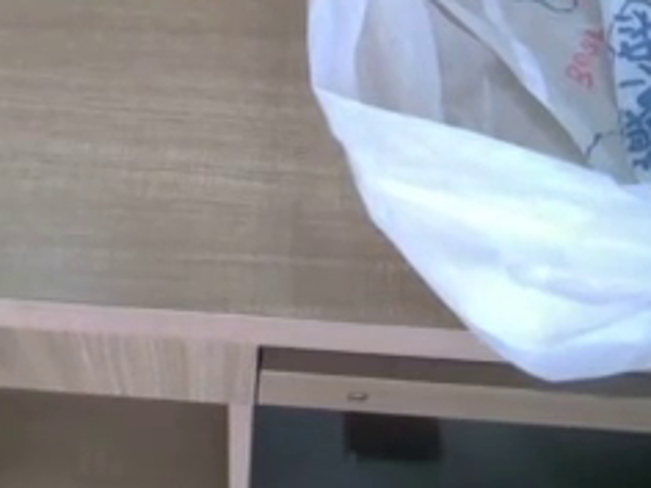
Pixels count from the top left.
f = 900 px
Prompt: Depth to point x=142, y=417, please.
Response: About 976 mm from the camera.

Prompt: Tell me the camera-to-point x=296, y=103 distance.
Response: I'd say 460 mm.

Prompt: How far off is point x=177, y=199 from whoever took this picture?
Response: 422 mm or so.

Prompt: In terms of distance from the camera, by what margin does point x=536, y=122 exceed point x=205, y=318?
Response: 72 mm behind.

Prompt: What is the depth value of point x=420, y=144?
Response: Roughly 337 mm.

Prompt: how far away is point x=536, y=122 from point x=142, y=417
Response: Roughly 642 mm in a straight line.

